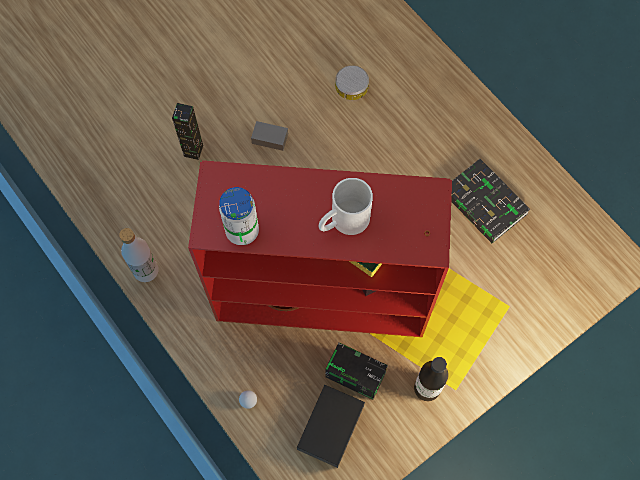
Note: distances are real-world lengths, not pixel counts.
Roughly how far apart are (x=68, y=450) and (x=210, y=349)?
103.5cm

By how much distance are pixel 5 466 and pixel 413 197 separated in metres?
1.81

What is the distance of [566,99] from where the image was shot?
11.017 ft

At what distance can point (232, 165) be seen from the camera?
176.2 cm

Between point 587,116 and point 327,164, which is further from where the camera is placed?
point 587,116

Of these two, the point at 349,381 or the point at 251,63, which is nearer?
the point at 349,381

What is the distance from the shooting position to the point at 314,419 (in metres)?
2.03

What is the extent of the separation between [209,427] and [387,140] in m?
1.16

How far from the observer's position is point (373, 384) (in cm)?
202.1

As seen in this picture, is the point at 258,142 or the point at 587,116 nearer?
the point at 258,142

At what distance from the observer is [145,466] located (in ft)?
9.52

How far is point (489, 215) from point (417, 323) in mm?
315

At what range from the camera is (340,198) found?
5.596 ft

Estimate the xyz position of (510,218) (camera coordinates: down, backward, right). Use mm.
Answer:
(-51, -2213, 451)

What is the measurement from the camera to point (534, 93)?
132.57 inches

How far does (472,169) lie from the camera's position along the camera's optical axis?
2.26 m

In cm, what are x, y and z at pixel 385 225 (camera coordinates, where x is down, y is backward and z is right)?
(-2.7, -171.7, 12.0)
